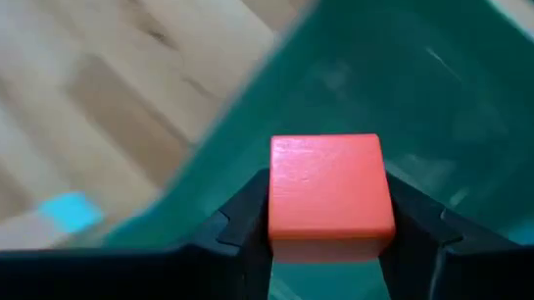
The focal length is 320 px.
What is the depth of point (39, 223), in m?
0.25
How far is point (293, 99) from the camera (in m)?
0.19
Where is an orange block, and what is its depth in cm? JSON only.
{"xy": [331, 213], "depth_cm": 7.9}
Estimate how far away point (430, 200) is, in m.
0.08
